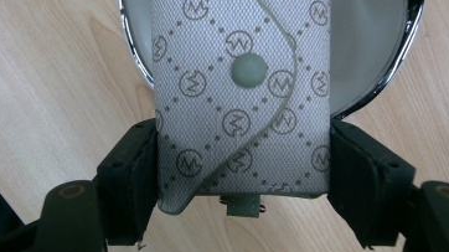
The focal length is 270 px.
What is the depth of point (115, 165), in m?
0.069
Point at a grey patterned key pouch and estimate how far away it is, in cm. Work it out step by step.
Pixel: (242, 82)
Endpoints: (155, 92), (328, 92)
Apparent size = 328 - 155 = 173 px
Physical size ≈ 5.4 cm
Depth = focal length * physical size / apparent size = 270 * 5.4 / 173 = 8.4 cm
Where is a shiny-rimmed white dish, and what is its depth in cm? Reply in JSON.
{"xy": [412, 26], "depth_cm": 9.9}
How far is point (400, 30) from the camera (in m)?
0.102
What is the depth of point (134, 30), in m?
0.129
